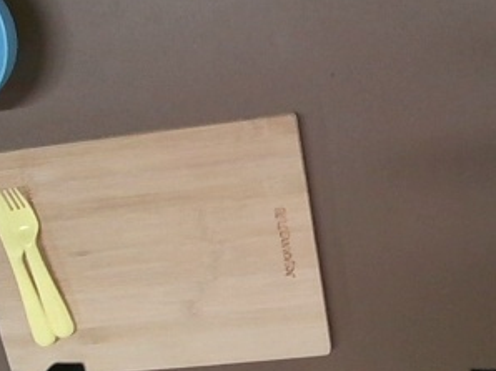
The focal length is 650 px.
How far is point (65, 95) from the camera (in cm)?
59.3
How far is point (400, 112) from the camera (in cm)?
57.8
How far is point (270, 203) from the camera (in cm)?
59.2
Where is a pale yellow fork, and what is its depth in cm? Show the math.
Location: (22, 217)
Endpoints: (11, 188), (68, 336)
Size in the image = √((68 - 11)² + (336 - 188)²) = 159 px
Real size ≈ 15.6 cm
Depth = focal length × real size / size in the image = 650 × 15.6 / 159 = 63.8 cm
